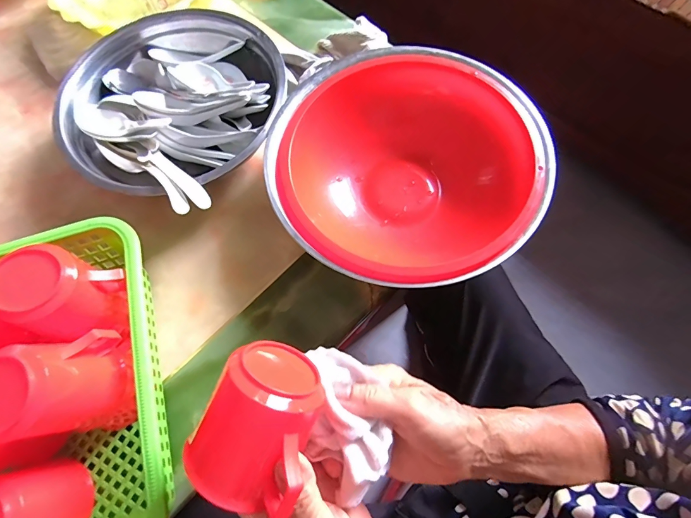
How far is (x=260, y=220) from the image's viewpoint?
0.422 meters

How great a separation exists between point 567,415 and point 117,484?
39.9cm

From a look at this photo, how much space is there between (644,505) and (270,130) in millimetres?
439

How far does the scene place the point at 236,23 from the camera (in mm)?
456

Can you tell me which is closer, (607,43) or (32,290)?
(32,290)

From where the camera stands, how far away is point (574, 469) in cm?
27.4

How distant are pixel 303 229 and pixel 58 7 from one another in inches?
18.66

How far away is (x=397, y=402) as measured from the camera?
0.240 meters

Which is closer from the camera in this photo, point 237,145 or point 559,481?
point 559,481

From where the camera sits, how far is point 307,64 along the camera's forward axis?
48.5 centimetres

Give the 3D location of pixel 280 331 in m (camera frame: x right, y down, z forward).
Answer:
(-0.069, 0.076, 0.387)

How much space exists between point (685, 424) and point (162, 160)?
52.2cm

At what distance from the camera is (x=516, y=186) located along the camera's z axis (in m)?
0.361

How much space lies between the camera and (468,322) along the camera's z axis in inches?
17.95

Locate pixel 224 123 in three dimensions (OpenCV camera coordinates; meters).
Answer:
(-0.143, -0.161, 0.435)

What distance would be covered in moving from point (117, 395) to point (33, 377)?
7.1cm

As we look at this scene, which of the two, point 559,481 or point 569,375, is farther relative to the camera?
point 569,375

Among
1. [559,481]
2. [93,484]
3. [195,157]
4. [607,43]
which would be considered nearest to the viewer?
[559,481]

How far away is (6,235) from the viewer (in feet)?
1.436

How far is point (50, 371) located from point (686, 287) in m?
1.211

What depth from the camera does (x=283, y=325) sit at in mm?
389

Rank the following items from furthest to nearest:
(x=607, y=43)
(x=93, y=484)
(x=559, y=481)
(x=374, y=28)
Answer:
(x=607, y=43) > (x=374, y=28) > (x=93, y=484) > (x=559, y=481)

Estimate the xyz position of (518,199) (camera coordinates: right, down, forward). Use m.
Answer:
(0.167, -0.058, 0.353)
